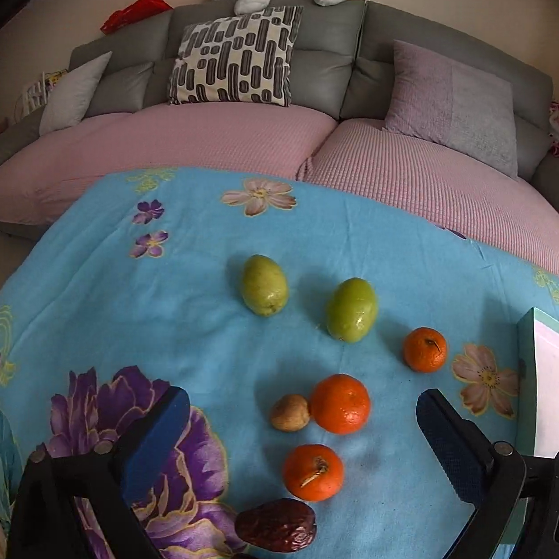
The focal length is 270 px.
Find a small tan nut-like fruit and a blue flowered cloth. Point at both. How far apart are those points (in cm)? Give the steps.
Small tan nut-like fruit: pixel (290, 416), depth: about 15.6 cm
Blue flowered cloth: pixel (126, 303), depth: about 20.2 cm
Difference in the image plane: about 16.0 cm
Depth difference = 20.2 - 15.6 = 4.6 cm
Distance = sqrt(difference in the image plane^2 + depth difference^2) = sqrt(16.0^2 + 4.6^2) = 16.6 cm
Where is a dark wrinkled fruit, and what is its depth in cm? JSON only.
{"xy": [282, 524], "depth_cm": 10.9}
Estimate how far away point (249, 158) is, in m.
0.40
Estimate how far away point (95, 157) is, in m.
0.42
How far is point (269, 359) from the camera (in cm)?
19.5
